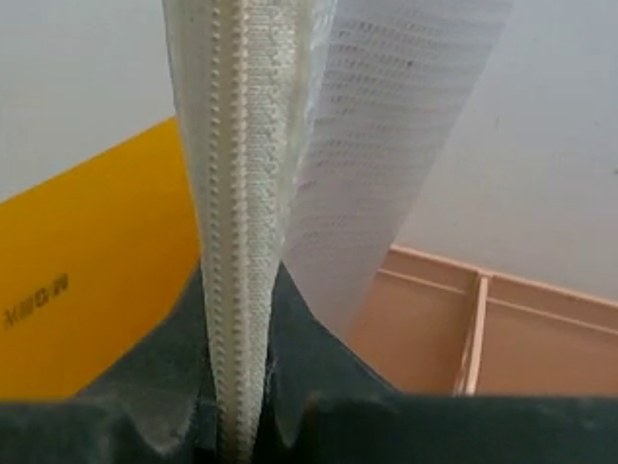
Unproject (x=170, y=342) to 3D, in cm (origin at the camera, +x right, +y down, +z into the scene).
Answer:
(-1.8, 1.4, 10.0)

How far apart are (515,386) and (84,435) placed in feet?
1.051

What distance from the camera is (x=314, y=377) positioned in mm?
89

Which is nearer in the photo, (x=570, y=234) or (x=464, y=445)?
(x=464, y=445)

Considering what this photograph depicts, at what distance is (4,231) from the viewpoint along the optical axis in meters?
0.183

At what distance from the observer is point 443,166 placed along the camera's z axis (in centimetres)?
38.6

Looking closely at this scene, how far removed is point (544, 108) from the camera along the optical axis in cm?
36.8

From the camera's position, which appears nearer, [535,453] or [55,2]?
[535,453]

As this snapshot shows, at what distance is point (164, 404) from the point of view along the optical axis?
79 mm

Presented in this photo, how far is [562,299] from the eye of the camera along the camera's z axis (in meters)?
0.319

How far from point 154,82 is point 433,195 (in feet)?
0.511

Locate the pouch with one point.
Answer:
(246, 71)

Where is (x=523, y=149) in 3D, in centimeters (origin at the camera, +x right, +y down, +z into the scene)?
(10.3, -4.1, 37.7)

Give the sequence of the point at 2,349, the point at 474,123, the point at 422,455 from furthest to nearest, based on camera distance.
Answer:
the point at 474,123 > the point at 2,349 > the point at 422,455

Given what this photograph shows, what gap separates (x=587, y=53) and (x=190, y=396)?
0.324 m

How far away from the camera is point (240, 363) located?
0.093 metres

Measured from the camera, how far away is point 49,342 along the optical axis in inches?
8.04
